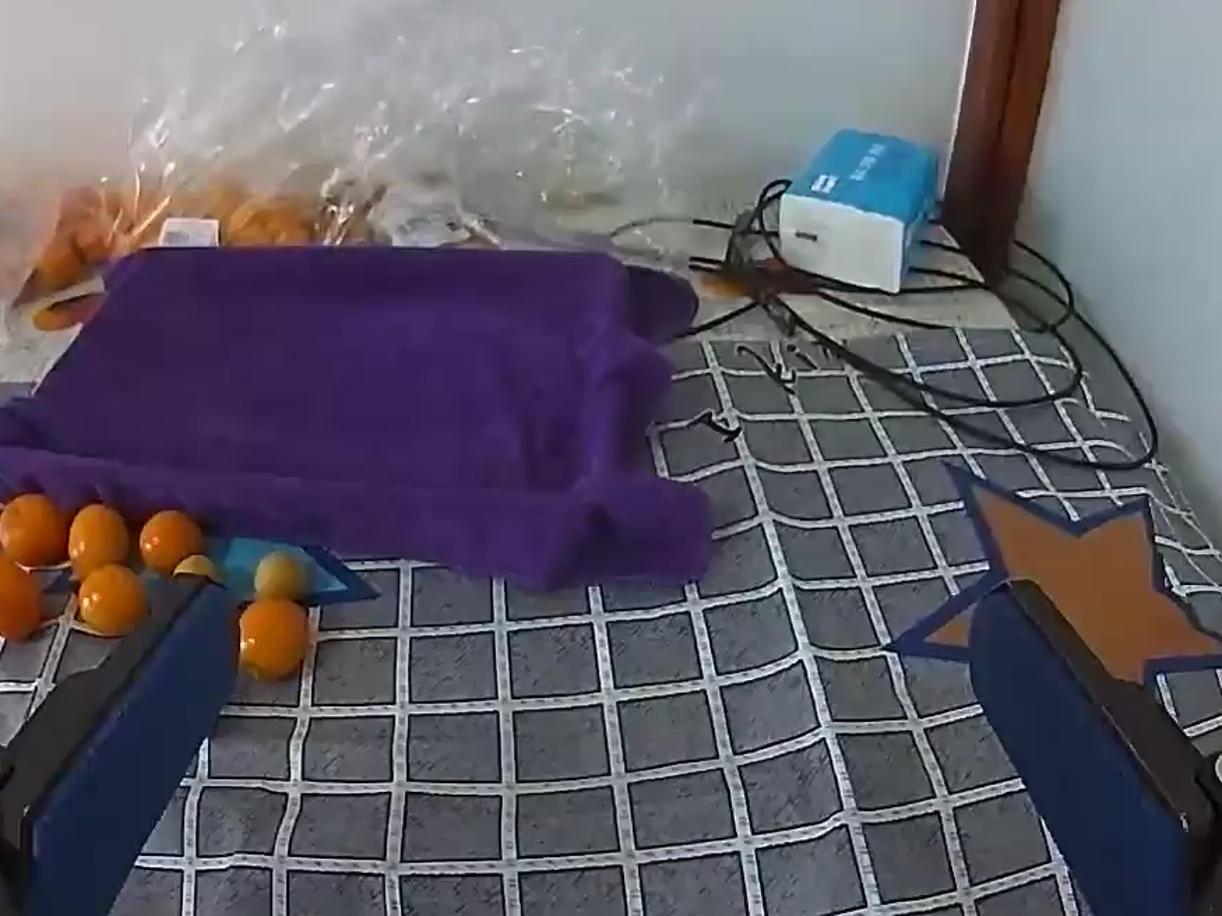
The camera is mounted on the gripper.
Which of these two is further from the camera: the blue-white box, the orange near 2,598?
the blue-white box

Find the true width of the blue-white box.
9.3 cm

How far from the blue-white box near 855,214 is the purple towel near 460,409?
28.7 cm

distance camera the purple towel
46.7 cm

